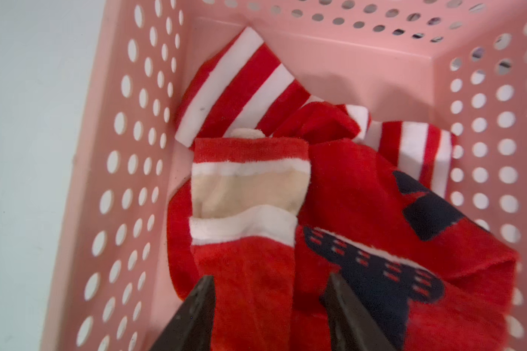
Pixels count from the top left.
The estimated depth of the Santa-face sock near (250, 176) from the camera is 13 cm.
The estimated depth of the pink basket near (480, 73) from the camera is 16 cm.
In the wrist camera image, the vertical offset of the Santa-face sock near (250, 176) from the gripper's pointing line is 2 cm up.
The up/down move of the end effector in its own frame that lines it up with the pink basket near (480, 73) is 5 cm up.
